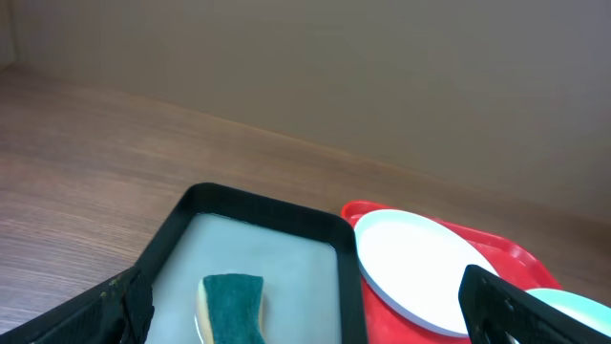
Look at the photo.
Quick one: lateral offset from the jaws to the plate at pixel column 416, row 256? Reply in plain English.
For the plate at pixel column 416, row 256: 0.141 meters to the right.
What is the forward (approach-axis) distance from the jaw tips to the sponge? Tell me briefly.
Close to 0.106 meters.
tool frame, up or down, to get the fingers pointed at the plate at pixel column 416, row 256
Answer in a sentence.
To aim directly at the plate at pixel column 416, row 256, the end effector must shift, in its own frame, down.
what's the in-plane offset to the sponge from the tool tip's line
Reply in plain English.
Needs 0.059 meters to the left and 0.120 meters down to point at the sponge.
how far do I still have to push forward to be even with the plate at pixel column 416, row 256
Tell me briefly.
0.236 meters.
